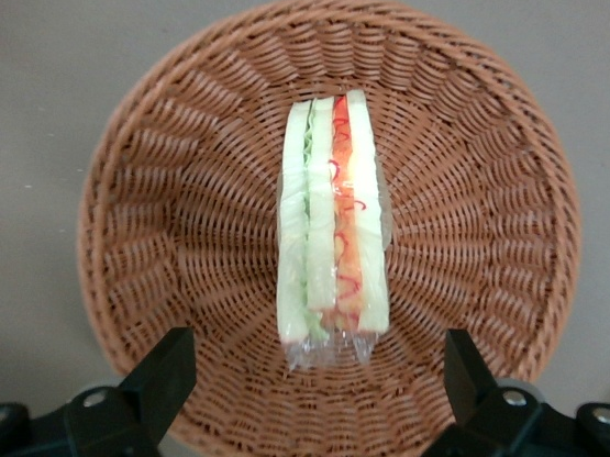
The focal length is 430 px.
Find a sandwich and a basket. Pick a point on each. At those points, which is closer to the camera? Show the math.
Sandwich: at (332, 226), depth ≈ 18.9 cm
Basket: at (164, 181), depth ≈ 27.0 cm
Compare the depths: 18.9 < 27.0
Answer: sandwich
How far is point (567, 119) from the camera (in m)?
0.31
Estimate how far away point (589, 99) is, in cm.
30.6
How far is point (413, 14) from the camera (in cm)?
23.5
